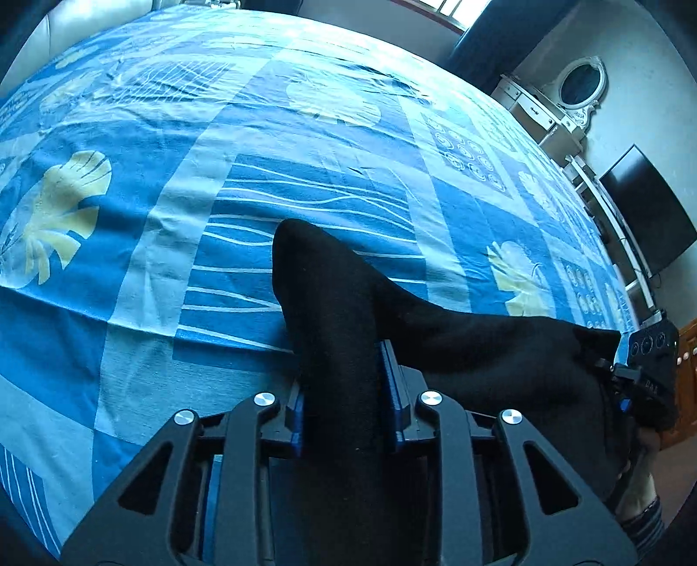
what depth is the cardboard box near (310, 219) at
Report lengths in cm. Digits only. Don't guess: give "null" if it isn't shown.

null

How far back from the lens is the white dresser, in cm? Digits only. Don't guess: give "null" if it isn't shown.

158.1

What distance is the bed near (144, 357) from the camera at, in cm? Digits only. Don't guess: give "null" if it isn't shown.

9.6

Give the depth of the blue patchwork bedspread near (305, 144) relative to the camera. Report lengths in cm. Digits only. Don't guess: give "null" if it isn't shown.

21.4

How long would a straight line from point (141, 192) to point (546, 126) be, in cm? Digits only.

256.5

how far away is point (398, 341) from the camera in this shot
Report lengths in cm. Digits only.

13.5

